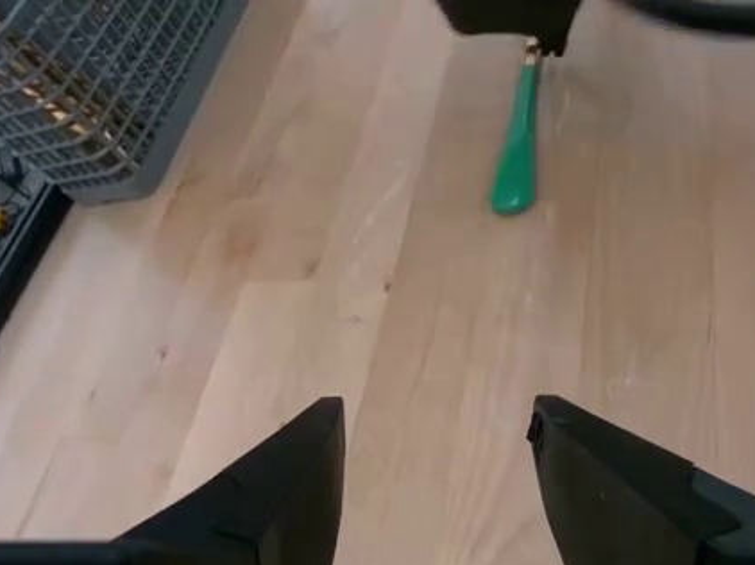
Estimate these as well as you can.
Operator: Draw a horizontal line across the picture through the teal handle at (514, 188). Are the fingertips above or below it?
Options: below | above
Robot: below
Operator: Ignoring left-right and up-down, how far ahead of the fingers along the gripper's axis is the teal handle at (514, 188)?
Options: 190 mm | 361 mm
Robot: 190 mm
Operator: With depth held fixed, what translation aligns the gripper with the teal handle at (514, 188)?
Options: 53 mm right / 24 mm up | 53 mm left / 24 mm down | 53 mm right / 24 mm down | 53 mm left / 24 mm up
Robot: 53 mm right / 24 mm up
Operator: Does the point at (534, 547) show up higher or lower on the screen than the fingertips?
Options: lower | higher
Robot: lower
